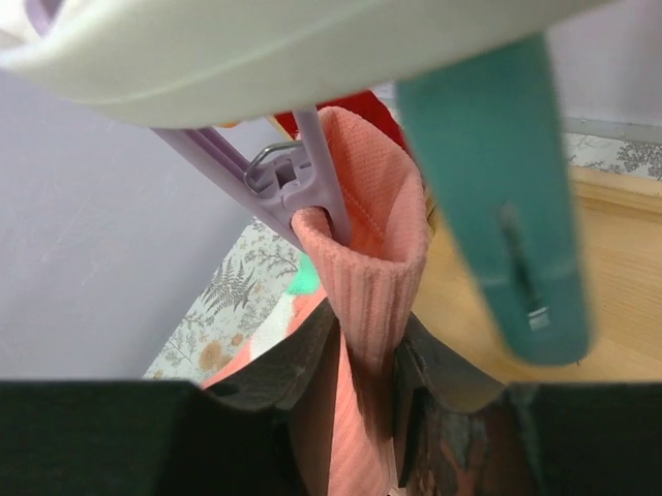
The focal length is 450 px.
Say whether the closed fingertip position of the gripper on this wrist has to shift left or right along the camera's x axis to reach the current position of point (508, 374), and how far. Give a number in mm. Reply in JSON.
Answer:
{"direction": "right", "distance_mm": 156}

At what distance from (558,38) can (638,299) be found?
0.904 ft

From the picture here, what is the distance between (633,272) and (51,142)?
2.352 ft

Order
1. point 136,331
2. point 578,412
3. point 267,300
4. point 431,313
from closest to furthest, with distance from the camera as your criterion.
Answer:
point 578,412 < point 431,313 < point 267,300 < point 136,331

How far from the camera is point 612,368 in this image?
14.10 inches

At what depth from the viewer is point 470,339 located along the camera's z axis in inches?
17.56

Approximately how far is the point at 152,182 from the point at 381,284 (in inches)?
27.79

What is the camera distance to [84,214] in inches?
26.93

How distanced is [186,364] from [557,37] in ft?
2.166

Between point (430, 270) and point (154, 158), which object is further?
point (154, 158)

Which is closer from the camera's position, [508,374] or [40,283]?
[508,374]

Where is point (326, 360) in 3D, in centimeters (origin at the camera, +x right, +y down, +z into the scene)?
(-0.1, 2.6, 10.2)

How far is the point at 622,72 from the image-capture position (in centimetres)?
42.8

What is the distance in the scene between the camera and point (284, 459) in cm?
5.9

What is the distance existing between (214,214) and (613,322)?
640 millimetres

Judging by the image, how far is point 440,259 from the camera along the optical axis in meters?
0.514

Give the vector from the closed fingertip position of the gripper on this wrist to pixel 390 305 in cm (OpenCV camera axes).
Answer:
(0.3, -0.7, -4.9)

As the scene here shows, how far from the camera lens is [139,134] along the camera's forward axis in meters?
0.695

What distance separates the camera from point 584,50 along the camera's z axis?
1.426ft

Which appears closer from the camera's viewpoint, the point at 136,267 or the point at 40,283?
the point at 40,283

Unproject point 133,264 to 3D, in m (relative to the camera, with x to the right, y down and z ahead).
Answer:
(-0.318, 0.026, 0.750)

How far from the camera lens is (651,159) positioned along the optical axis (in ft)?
1.411

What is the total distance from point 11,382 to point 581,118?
59.0cm

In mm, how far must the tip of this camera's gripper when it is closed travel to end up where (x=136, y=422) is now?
119

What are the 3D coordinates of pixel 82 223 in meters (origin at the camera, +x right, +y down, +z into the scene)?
(-0.366, -0.036, 0.687)

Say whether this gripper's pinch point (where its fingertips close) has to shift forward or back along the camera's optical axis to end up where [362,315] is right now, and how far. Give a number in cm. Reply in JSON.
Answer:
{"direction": "back", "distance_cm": 4.6}

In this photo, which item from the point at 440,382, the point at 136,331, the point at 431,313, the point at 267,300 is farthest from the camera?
the point at 136,331
